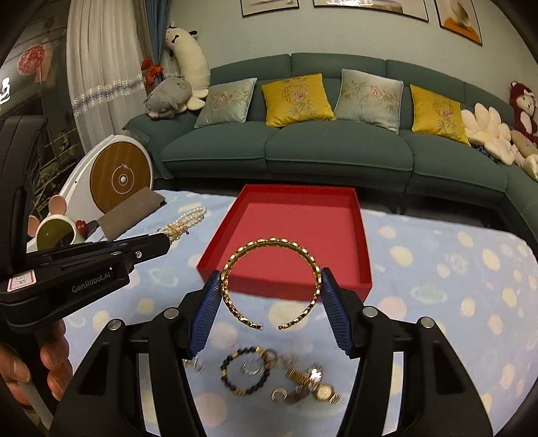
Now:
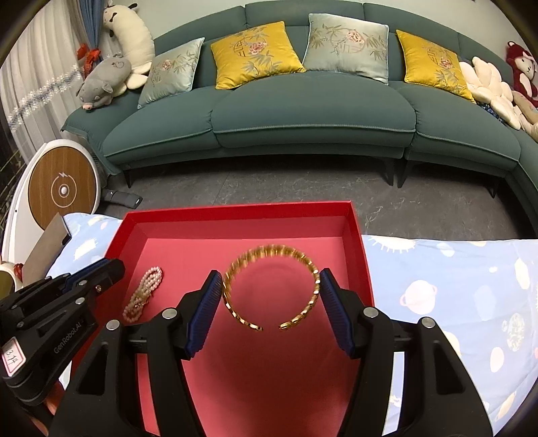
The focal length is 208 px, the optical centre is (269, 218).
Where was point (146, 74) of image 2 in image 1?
[203, 99]
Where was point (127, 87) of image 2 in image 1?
[187, 107]
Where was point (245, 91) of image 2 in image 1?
[290, 131]
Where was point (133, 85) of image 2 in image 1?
[192, 107]
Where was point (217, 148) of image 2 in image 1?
[265, 171]
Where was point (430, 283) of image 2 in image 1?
[393, 229]
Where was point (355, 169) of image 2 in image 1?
[367, 200]
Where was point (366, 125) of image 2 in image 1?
[375, 164]
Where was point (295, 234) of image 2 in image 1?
[328, 204]
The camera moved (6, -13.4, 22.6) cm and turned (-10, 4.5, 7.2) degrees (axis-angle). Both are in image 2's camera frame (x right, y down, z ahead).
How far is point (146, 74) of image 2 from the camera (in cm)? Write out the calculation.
Same point in image 1: (203, 99)
Lens distortion: too large to triangulate
Depth ≈ 94.8 cm
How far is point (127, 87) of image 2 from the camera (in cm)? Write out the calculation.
Same point in image 1: (187, 107)
Lens distortion: too large to triangulate
Depth ≈ 86.3 cm
